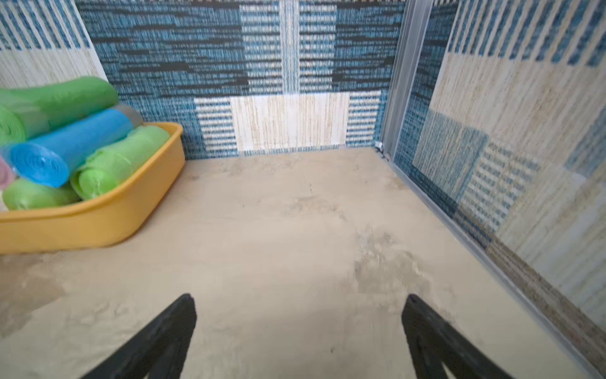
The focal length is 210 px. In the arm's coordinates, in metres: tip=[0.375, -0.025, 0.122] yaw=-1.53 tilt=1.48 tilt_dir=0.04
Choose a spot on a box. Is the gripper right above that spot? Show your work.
Box: pixel (98, 227)
Going straight down, the gripper lands: below the image
Gap right in the image ≈ -0.219 m
Gap up in the image ≈ 0.119 m
Image right, in the arm's axes = (cos(yaw), sin(yaw)) = (cos(-1.53), sin(-1.53)) = (0.041, -0.999)
Image up, in the arm's axes = (-sin(yaw), cos(yaw)) = (0.999, 0.041)
Move = gap right × image right + gap up × image up = -0.219 × (0.041, -0.999) + 0.119 × (0.999, 0.041) = (0.110, 0.224) m
New position = tip + move = (0.375, -0.025) + (0.110, 0.224) = (0.485, 0.199) m
Distance to move = √(0.110² + 0.224²) = 0.250 m
Lined up (within 0.02 m)? 0.250 ≥ 0.02, so no
